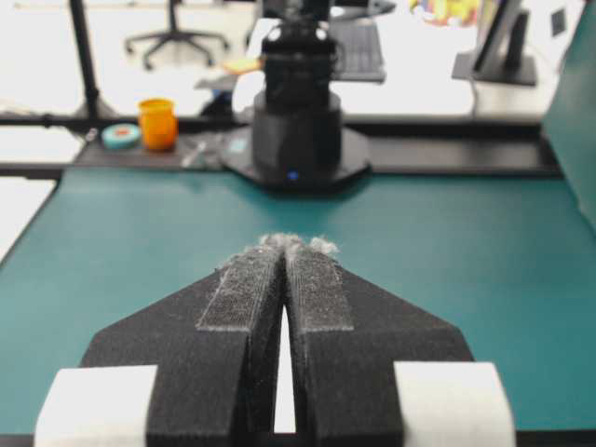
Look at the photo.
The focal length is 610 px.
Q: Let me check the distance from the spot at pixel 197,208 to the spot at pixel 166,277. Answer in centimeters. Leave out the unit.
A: 14.8
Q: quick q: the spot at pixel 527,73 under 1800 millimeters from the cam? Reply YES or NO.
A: YES
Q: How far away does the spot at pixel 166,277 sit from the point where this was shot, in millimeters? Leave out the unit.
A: 628
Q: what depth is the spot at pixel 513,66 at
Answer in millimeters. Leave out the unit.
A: 1301
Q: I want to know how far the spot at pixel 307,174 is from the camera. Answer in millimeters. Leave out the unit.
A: 789
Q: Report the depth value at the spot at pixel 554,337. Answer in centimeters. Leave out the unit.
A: 56.5
